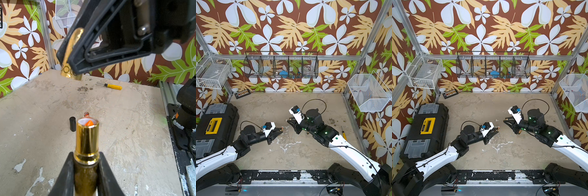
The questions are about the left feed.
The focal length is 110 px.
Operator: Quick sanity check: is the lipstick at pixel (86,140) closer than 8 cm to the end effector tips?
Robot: yes
